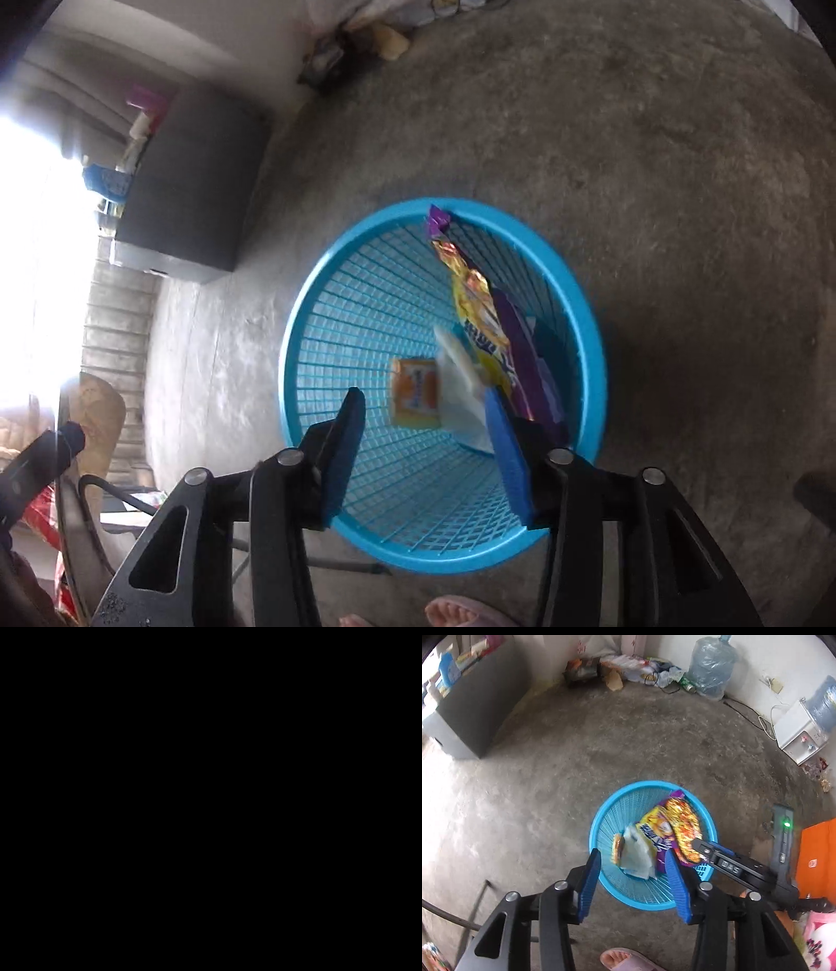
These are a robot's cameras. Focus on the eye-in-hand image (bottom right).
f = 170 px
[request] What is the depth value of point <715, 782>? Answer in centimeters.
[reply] 61.1 cm
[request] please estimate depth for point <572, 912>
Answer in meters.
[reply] 0.066 m
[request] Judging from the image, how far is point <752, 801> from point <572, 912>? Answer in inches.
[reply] 30.7 in
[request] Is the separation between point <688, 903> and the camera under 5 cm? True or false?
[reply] false
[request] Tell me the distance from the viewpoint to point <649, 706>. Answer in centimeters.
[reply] 72.3 cm
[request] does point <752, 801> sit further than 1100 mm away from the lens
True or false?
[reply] false
